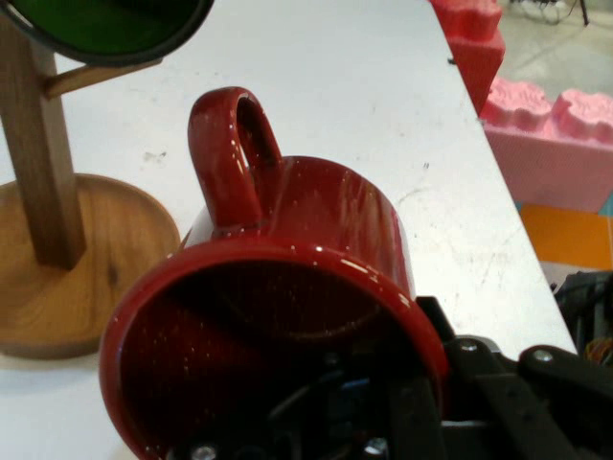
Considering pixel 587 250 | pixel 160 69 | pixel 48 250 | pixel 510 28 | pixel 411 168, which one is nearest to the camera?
pixel 48 250

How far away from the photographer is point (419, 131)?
0.56m

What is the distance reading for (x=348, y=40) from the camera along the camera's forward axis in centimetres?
68.6

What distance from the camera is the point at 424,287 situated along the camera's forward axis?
16.27 inches

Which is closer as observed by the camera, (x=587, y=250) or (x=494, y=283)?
(x=494, y=283)

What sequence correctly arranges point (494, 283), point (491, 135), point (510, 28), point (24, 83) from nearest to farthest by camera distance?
point (24, 83) → point (494, 283) → point (491, 135) → point (510, 28)

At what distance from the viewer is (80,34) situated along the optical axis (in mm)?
222

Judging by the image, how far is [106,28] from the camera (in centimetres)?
22.2

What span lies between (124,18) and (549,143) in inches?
39.06

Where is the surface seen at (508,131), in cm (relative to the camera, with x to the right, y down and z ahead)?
(36.3, -17.7, 105.4)

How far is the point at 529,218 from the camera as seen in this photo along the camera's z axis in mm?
1186

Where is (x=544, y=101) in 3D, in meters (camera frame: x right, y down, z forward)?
(0.442, -0.240, 1.089)

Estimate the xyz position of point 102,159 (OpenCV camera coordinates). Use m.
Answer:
(-0.164, -0.057, 0.469)

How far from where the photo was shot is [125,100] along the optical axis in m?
0.53

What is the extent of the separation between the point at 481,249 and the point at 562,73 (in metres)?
1.82

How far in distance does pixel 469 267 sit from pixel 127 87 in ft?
1.15

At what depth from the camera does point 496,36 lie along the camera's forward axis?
0.97 m

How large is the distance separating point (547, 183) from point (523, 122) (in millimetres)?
148

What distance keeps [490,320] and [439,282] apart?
0.04 metres

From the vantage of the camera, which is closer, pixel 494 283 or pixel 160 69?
pixel 494 283

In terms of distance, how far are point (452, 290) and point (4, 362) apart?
11.34 inches

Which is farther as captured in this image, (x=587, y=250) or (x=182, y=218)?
(x=587, y=250)

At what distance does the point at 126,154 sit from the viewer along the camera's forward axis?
0.48 metres
